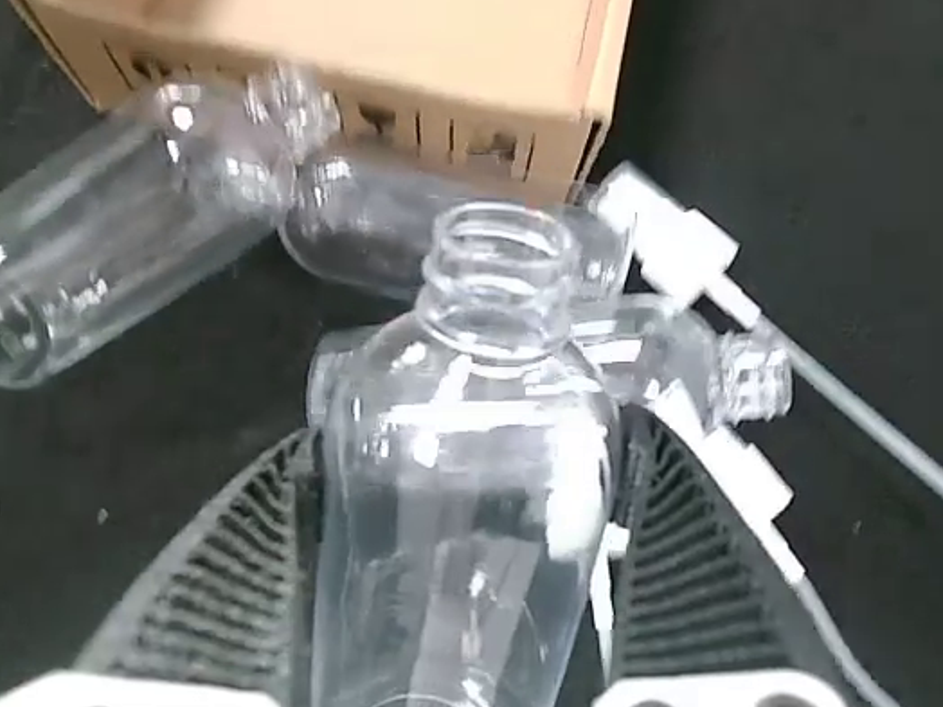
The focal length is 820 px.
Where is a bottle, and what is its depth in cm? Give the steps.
Location: (470, 454)
Endpoints: (328, 483), (610, 496)
Size in the image = sqrt((610 - 328)^2 + (496 - 483)^2) = 282 px
Actual size ≈ 4.1 cm
Distance from the camera = focal length * actual size / size in the image = 820 * 4.1 / 282 = 11.9 cm
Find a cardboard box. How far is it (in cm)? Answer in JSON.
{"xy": [463, 31], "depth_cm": 26.5}
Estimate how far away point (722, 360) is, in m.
0.181
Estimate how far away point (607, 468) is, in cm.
11.9
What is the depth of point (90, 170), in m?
0.185
